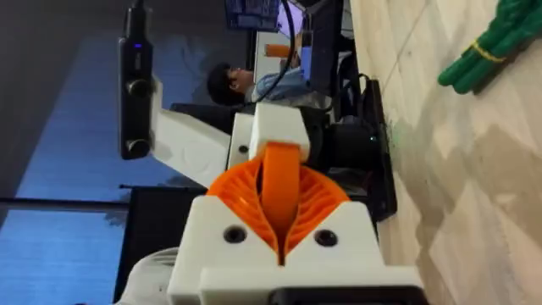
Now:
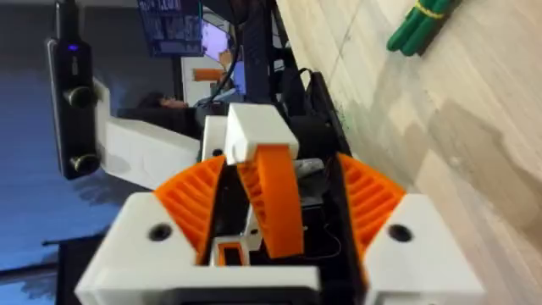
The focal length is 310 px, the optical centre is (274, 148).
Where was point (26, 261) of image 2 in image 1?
[106, 198]
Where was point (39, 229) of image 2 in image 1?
[118, 173]
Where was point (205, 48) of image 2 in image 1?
[280, 25]
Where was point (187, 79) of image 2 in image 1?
[259, 53]
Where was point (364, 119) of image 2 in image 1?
[409, 142]
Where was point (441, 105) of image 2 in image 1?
[485, 154]
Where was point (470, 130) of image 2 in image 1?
[508, 191]
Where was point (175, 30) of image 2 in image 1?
[254, 4]
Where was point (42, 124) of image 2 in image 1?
hidden
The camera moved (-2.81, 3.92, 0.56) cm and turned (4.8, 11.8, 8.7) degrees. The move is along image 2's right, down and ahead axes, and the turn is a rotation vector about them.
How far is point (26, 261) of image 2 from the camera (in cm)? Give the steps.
In image 1: (106, 198)
Lens distortion: small
Corrected for the turn = (106, 198) rotated by (-4.8, -11.8, -8.7) degrees = (20, 270)
Shift in y = 270 − 261 = 9 px, too small to triangulate
Estimated depth ≈ 141.3 cm
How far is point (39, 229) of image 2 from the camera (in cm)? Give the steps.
In image 1: (118, 173)
Lens distortion: small
Corrected for the turn = (118, 173) rotated by (-4.8, -11.8, -8.7) degrees = (33, 237)
Shift in y = 237 − 229 = 8 px, too small to triangulate
Estimated depth ≈ 145.2 cm
